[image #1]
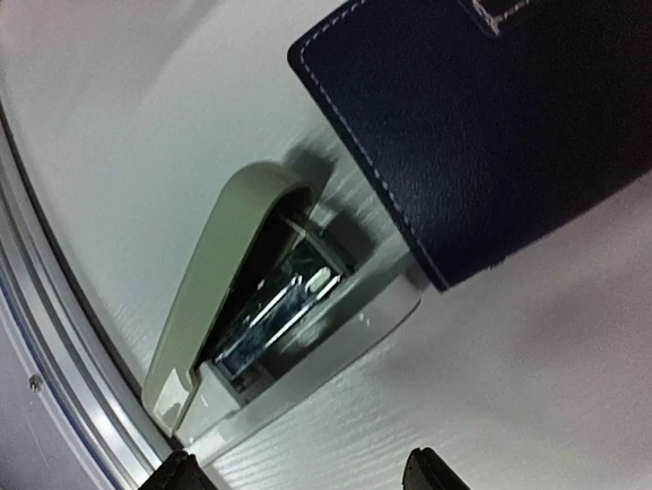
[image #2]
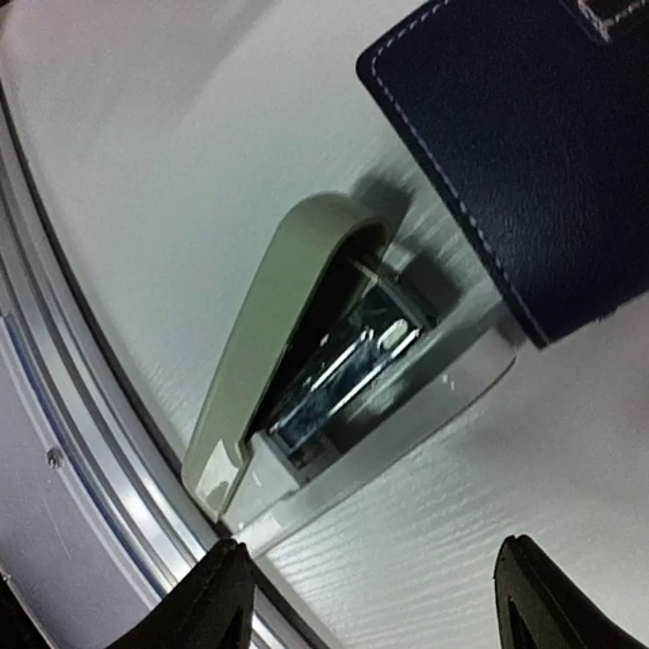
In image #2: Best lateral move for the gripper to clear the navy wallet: left.
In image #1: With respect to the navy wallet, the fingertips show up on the left side of the frame.
